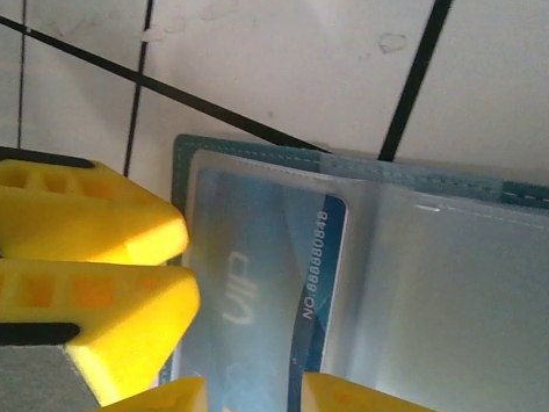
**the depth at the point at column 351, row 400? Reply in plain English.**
Measured from the camera, the point at column 351, row 400 is 0.076 m away.

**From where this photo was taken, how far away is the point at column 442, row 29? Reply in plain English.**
Judging by eye, the point at column 442, row 29 is 0.099 m from the camera.

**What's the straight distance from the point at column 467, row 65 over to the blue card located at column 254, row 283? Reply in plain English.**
The point at column 467, row 65 and the blue card located at column 254, row 283 are 0.077 m apart.

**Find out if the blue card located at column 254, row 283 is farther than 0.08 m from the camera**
Yep

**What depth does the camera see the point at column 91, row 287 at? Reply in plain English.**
In this image, the depth of the point at column 91, row 287 is roughly 0.105 m.

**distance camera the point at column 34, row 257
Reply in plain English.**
In camera coordinates, the point at column 34, row 257 has a depth of 0.133 m.

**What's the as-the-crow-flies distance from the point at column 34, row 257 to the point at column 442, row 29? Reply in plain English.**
In the real scene, the point at column 34, row 257 and the point at column 442, row 29 are separated by 0.124 m, point to point.

